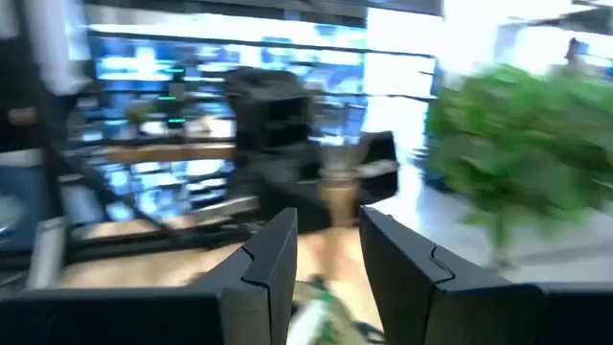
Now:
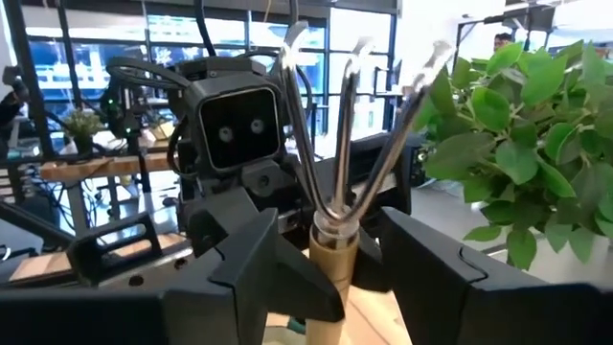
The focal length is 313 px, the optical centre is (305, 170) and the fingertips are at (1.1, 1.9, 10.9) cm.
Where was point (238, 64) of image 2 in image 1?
[282, 76]
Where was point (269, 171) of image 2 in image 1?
[300, 152]
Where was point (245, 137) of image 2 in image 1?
[286, 129]
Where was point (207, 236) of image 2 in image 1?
[256, 196]
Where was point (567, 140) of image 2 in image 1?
[534, 144]
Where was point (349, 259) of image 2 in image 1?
[346, 197]
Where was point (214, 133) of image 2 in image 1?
[265, 125]
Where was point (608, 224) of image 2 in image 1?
[562, 211]
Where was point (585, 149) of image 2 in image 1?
[552, 152]
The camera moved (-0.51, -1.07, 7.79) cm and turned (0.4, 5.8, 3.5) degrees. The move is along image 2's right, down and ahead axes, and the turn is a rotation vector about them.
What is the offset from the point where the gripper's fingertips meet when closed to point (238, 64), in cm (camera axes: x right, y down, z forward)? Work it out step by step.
In image 1: (282, 76)
Lens distortion: small
With the camera's turn undone = (282, 76) rotated by (-0.4, -5.8, -3.5) degrees = (244, 80)
Shift in y = 80 - 64 = 16 px
Pixels from centre = 80 - 170 = -90 px
Depth = (focal length * move down - pixels from centre * move ahead) / shift = (313 * (-1.07) - (-90) * 7.79) / 16 = (-334.91 - (-701.1)) / 16 = 366.19 / 16 = 22.9 cm
Right of the camera = (x - centre x) * depth / focal length = (238 - 305) * 22.9 / 313 = -4.9 cm
Down from the camera = (y - centre y) * depth / focal length = (64 - 170) * 22.9 / 313 = -7.8 cm
From the fingertips = (right, down, depth) - fingertips = (-4.9, -7.8, 22.9) - (1.1, 1.9, 10.9) = (-6.0, -9.7, 12.0) cm
If I closed now, would that point be between the fingertips? no
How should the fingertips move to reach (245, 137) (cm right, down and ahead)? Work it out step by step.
In image 1: (286, 129)
Lens distortion: small
With the camera's turn undone = (286, 129) rotated by (-0.4, -5.8, -3.5) degrees = (251, 133)
Shift in x = 251 - 245 = 6 px, too small to triangulate
Depth by eye ≈ 17.5 cm
Right of the camera = (x - centre x) * depth / focal length = (245 - 305) * 17.5 / 313 = -3.4 cm
Down from the camera = (y - centre y) * depth / focal length = (137 - 170) * 17.5 / 313 = -1.8 cm
From the fingertips = (right, down, depth) - fingertips = (-3.4, -1.8, 17.5) - (1.1, 1.9, 10.9) = (-4.5, -3.7, 6.6) cm
If I closed now, would that point be between the fingertips? no
